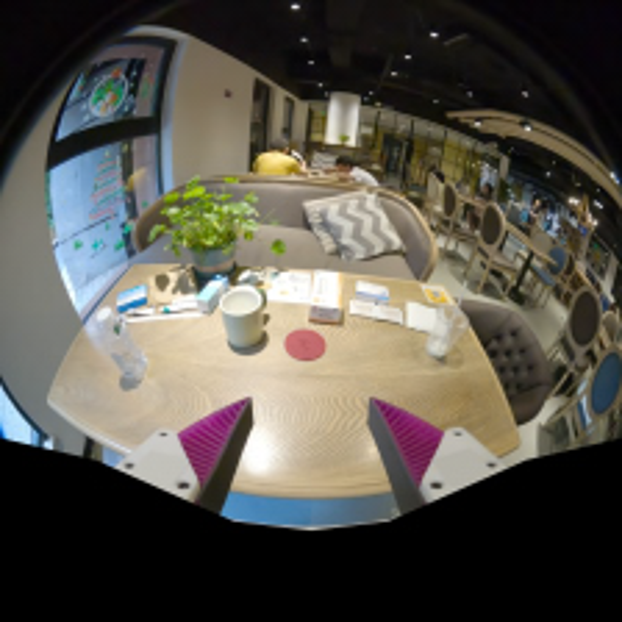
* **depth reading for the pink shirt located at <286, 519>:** No pink shirt visible.
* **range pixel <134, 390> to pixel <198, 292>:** 33 cm.
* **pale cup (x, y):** <445, 331>
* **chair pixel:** <515, 348>
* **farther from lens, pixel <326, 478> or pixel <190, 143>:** Pixel <190, 143>.
